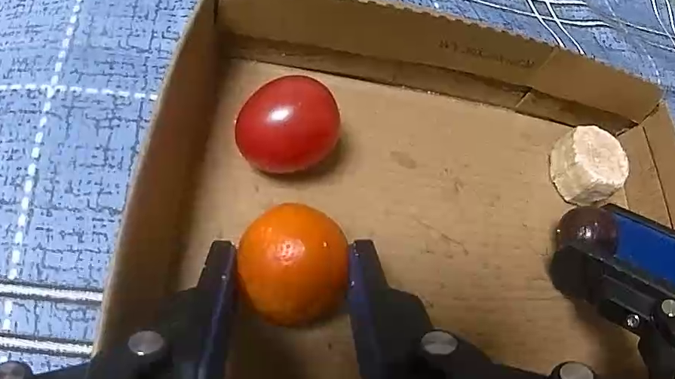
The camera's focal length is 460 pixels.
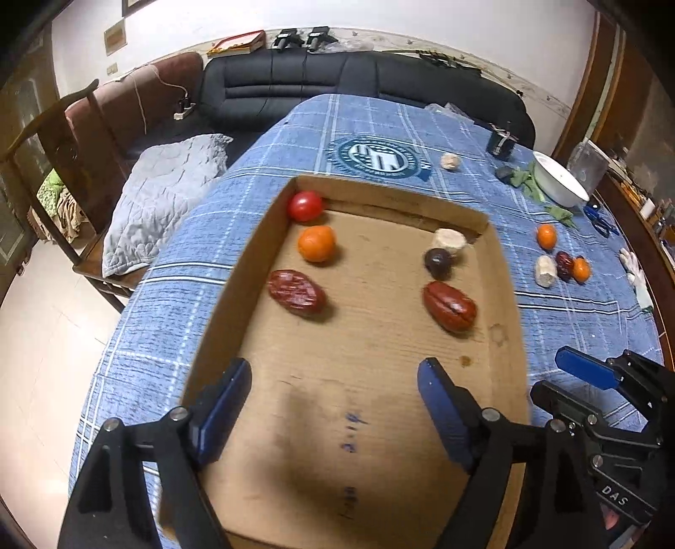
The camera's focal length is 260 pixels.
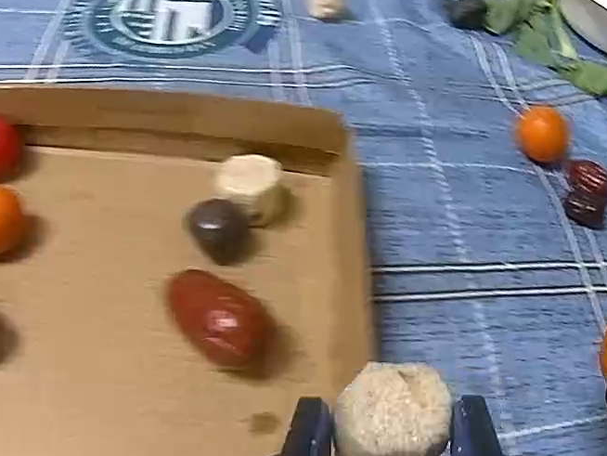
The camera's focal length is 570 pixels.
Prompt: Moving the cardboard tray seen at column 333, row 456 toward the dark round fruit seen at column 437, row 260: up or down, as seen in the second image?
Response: Up.

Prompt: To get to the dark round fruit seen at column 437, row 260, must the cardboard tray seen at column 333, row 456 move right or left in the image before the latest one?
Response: Right.

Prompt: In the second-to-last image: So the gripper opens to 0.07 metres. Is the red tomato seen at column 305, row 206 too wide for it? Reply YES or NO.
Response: NO.

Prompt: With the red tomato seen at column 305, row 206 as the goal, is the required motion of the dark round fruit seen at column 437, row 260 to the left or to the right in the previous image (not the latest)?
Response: Left.

